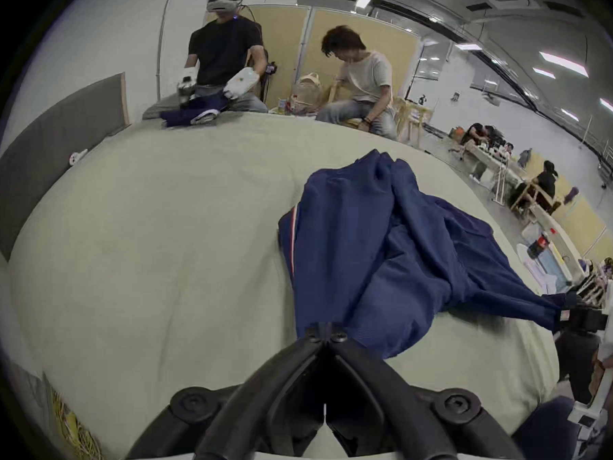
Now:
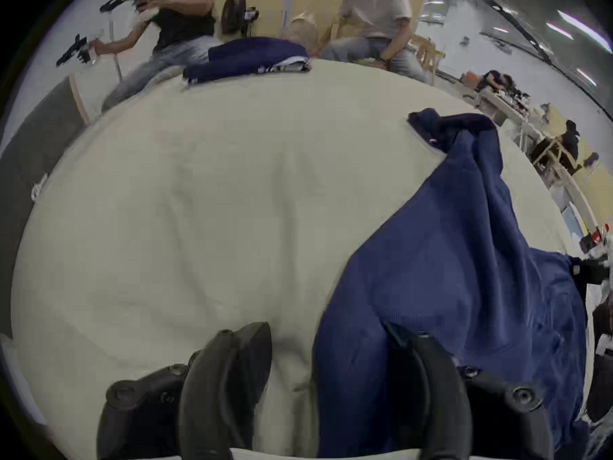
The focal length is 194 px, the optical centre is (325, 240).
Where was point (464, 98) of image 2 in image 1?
[449, 152]
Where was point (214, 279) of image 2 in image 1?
[258, 200]
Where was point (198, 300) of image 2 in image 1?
[251, 204]
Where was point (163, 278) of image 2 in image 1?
[235, 198]
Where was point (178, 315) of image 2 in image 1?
[241, 207]
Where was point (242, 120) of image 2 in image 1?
[269, 155]
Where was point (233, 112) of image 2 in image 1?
[264, 149]
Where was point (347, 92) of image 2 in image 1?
[324, 146]
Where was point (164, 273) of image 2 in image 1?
[236, 197]
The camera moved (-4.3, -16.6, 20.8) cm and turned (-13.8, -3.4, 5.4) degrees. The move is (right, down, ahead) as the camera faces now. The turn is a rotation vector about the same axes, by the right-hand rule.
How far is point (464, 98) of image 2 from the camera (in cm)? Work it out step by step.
Same point in image 1: (449, 152)
Lens distortion: too large to triangulate
Estimated depth ≈ 267.8 cm
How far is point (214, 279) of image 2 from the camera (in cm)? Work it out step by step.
Same point in image 1: (258, 200)
Lens distortion: too large to triangulate
Estimated depth ≈ 10.9 cm
